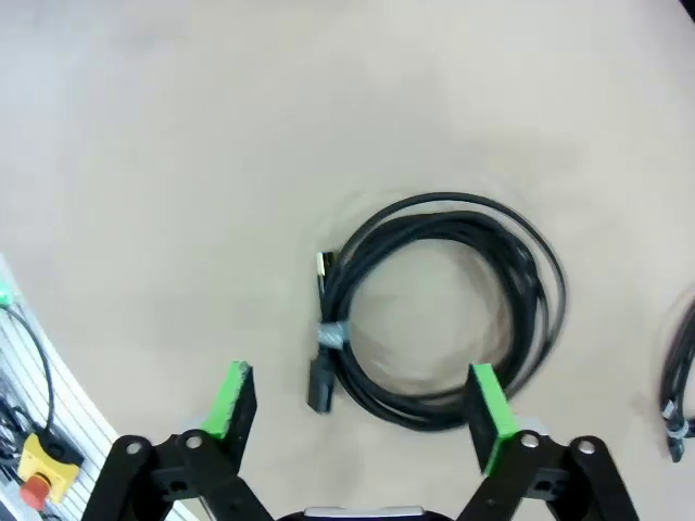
Question: Could you check if pixel (103, 332) is closer to the camera than 10 cm?
Answer: No.

Question: i need the depth for pixel (273, 475)
Tell me briefly.
Answer: The camera is separated from pixel (273, 475) by 24.5 cm.

Question: Pixel (103, 332) to pixel (42, 406), how far? Tell me briefly.
Answer: Straight-line distance, pixel (103, 332) to pixel (42, 406): 34.3 cm.

Question: Tell me the distance from the viewpoint to pixel (610, 310). Tell me briefly.
Answer: Along the camera's viewing axis, pixel (610, 310) is 22.6 cm out.

